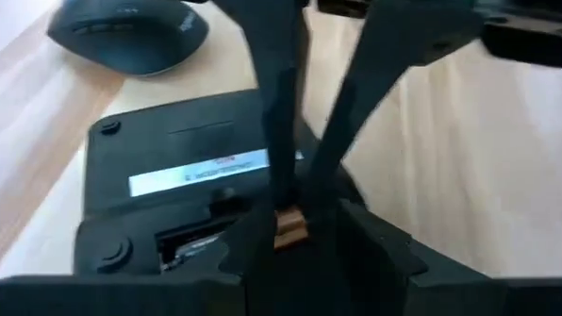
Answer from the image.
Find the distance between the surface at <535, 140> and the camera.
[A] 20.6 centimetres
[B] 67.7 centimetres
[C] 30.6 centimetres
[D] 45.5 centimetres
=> A
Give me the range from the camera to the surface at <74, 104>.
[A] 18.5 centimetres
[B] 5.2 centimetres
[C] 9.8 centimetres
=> A
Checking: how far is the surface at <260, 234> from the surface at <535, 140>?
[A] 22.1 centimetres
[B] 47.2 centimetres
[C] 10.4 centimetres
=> A
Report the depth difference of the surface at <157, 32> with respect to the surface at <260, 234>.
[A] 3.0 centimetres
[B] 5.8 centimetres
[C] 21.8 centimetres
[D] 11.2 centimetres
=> D
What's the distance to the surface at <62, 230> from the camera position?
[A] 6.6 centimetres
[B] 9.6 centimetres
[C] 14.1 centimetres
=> C
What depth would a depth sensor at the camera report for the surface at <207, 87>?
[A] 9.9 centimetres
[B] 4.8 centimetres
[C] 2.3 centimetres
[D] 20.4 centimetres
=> D
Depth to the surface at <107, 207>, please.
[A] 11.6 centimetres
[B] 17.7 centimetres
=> A
